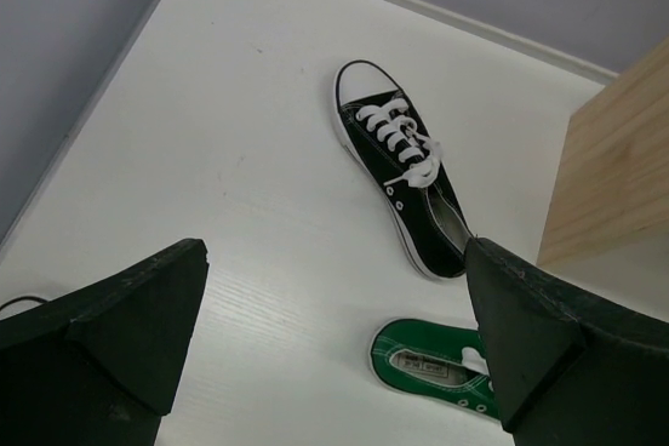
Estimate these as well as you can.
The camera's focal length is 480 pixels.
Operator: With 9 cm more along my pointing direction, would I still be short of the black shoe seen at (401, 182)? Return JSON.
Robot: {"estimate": true}
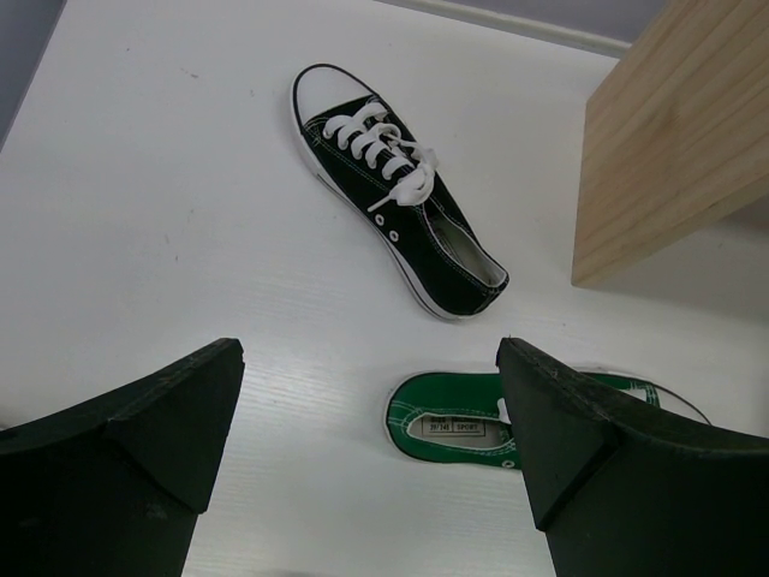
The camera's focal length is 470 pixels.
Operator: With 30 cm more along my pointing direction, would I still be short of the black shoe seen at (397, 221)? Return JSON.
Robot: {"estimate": false}
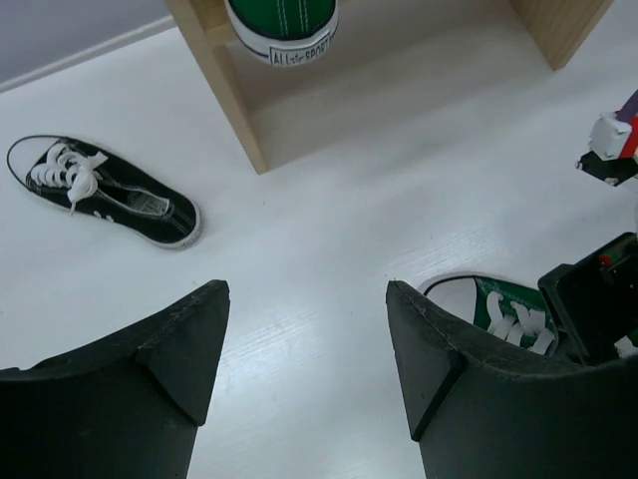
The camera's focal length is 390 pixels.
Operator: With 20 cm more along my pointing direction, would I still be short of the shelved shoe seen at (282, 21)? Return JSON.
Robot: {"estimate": false}
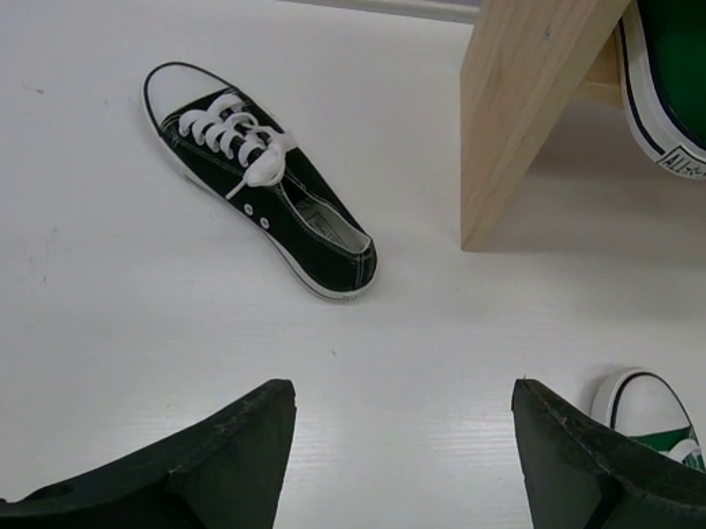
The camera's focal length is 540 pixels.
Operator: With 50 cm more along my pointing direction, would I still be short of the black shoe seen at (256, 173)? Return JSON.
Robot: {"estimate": false}
